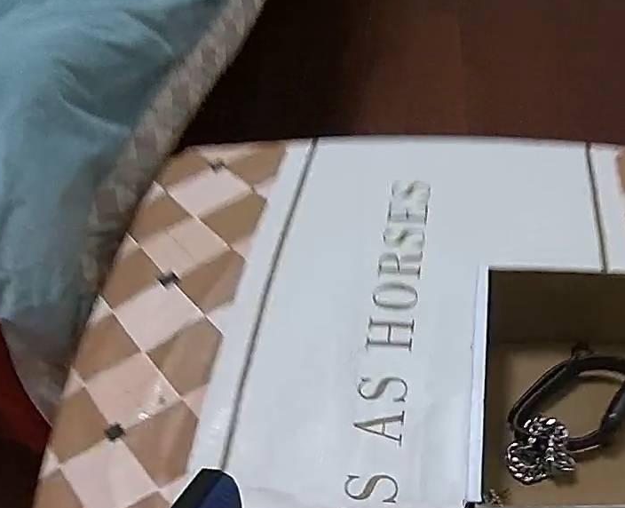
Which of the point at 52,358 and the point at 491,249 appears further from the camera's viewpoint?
the point at 52,358

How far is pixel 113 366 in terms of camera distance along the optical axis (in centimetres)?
36.2

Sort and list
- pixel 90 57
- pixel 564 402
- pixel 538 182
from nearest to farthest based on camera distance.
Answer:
pixel 564 402
pixel 538 182
pixel 90 57

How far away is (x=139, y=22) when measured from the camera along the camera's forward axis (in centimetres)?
52.2

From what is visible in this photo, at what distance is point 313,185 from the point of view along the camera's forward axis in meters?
0.431

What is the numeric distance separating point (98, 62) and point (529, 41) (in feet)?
4.028

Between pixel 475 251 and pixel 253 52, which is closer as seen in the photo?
pixel 475 251

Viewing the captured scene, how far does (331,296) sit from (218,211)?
13.3cm

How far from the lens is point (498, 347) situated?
0.303m

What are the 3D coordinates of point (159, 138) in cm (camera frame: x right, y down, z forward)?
(-17.4, -12.7, 58.3)

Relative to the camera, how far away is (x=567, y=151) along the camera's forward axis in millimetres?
401

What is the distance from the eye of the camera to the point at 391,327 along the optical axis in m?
0.333

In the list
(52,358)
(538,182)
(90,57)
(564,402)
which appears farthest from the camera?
(90,57)

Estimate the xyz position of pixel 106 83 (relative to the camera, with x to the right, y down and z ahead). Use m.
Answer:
(-0.203, -0.162, 0.477)

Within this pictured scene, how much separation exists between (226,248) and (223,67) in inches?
15.85

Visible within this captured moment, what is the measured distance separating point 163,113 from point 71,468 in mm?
396

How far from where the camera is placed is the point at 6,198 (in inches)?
14.64

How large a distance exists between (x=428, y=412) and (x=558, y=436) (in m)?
0.077

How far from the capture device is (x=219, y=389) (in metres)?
0.332

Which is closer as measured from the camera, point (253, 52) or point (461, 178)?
point (461, 178)

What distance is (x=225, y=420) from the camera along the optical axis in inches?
12.48

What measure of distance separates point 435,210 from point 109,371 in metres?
0.260

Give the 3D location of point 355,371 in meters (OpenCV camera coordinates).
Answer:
(0.025, 0.070, 0.319)
